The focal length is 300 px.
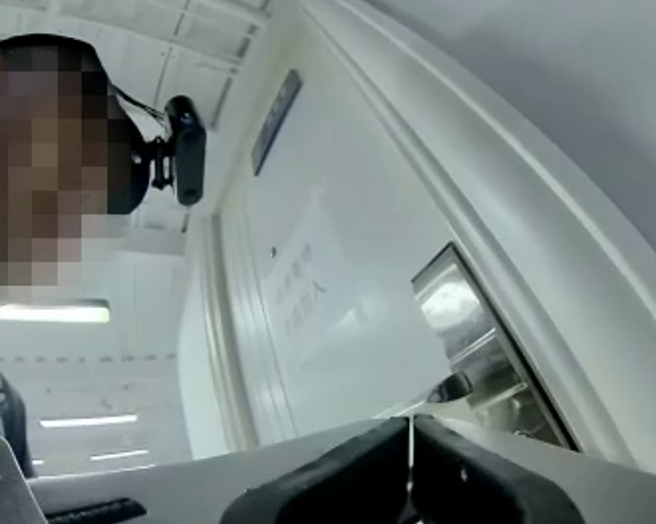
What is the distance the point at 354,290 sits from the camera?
421mm

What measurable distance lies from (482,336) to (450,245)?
98 millimetres

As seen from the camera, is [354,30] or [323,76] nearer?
[354,30]

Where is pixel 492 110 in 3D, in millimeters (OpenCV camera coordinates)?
(123, -123, 198)

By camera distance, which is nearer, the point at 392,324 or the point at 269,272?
the point at 392,324

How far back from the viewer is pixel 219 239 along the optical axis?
3.821ft

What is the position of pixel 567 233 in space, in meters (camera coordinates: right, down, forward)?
(0.150, -0.020, 0.151)

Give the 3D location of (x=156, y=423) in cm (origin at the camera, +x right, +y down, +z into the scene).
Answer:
(-227.7, 200.1, 347.2)

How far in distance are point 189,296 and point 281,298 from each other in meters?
1.028

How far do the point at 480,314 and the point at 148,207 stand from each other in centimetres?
196.1

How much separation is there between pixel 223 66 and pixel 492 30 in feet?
4.409

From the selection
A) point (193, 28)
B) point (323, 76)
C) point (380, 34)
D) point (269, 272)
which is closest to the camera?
point (380, 34)

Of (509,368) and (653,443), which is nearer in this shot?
(653,443)

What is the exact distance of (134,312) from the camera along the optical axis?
7.683 ft

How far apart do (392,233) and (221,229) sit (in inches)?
37.27

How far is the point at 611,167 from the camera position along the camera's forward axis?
0.139 m

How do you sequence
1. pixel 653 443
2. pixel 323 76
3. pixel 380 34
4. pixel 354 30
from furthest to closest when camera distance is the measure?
1. pixel 323 76
2. pixel 354 30
3. pixel 380 34
4. pixel 653 443

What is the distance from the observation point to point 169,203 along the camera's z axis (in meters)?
1.760

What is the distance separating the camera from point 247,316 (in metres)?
0.820

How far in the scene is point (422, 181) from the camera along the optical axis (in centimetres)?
28.9

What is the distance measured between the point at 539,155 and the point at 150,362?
3729 millimetres

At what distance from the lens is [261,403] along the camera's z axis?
72.0 cm

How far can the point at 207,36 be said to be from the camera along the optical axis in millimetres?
1109
